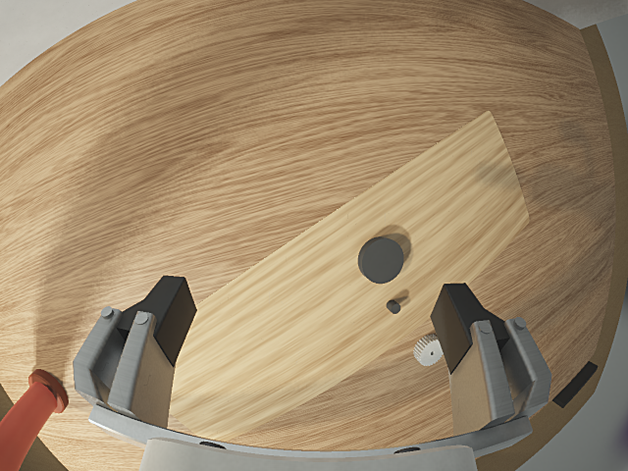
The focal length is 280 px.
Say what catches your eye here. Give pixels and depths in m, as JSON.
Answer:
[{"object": "gear", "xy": [428, 350], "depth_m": 0.365}, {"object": "cap", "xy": [393, 306], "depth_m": 0.342}]

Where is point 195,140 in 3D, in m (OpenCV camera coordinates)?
(-0.136, -0.109, 0.284)

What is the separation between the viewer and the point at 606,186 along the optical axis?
46.5 cm

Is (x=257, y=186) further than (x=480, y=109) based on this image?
No

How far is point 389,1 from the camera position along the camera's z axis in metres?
0.294

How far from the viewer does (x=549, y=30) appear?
35.8 cm

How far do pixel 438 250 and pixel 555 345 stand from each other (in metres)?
0.564

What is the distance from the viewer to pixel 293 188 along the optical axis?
0.313m

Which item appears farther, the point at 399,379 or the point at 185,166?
the point at 399,379

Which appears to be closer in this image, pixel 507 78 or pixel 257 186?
pixel 257 186

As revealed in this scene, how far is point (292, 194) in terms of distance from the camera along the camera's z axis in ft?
1.031

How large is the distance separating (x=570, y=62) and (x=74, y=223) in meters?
1.071

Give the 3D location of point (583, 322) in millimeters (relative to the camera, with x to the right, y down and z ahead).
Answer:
(822, 265, 522)

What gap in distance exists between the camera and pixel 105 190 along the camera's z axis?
0.269 metres

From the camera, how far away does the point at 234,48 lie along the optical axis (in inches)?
10.73

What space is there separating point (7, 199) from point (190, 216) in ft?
1.106

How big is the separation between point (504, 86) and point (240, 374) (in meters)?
0.622

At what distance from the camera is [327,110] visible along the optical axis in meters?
0.306
